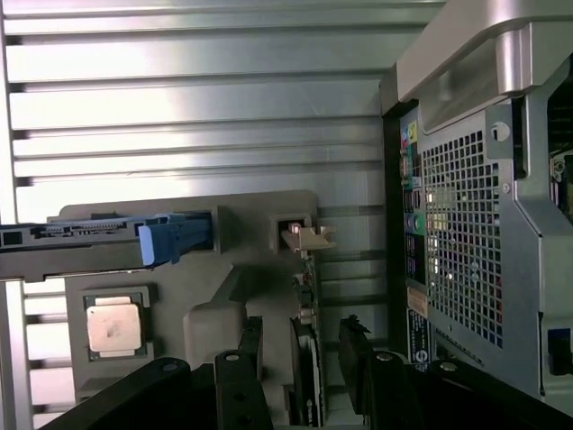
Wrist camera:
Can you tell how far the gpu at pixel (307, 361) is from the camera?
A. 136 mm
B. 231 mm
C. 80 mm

B

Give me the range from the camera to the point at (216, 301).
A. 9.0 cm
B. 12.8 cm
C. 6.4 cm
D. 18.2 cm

D

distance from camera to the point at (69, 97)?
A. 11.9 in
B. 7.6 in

A

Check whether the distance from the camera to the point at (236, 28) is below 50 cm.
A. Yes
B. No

A

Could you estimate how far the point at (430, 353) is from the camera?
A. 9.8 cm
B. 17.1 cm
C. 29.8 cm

C

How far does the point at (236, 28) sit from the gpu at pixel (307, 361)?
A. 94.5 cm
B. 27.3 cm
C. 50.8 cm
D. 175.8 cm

B

